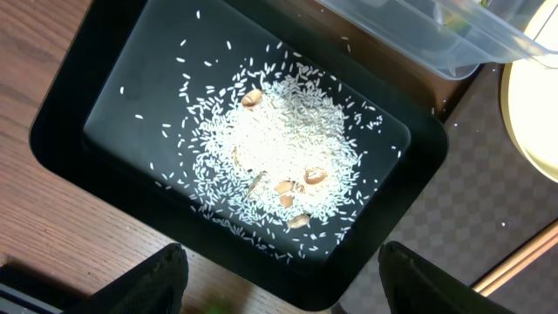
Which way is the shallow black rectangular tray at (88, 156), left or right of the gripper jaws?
left
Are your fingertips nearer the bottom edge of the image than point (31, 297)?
no
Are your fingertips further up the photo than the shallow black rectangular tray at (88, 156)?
no
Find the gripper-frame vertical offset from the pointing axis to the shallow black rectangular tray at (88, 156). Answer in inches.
1.3 down
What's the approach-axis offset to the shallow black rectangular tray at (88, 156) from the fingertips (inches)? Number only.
5.8
